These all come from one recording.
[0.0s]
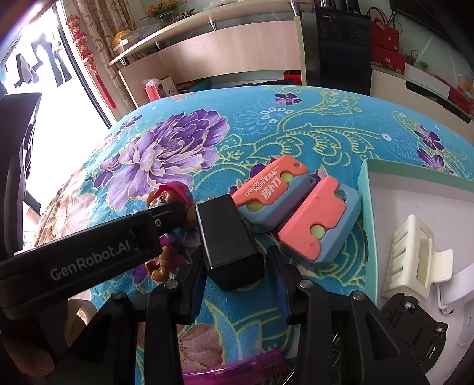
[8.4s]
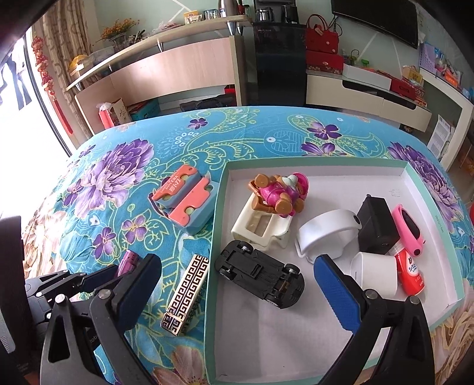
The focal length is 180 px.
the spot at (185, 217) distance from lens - 0.190m
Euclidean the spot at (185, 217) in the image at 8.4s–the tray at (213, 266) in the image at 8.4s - 0.069m
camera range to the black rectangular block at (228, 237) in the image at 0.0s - 0.097m
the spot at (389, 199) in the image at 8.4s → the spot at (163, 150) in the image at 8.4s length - 0.377m
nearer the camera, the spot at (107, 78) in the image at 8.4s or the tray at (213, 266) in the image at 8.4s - the tray at (213, 266) in the image at 8.4s
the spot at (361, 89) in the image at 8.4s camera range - 0.882m
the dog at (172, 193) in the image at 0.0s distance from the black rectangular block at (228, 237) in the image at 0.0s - 0.061m
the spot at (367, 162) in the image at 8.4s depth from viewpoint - 0.201m
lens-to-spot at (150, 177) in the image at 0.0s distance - 0.206m
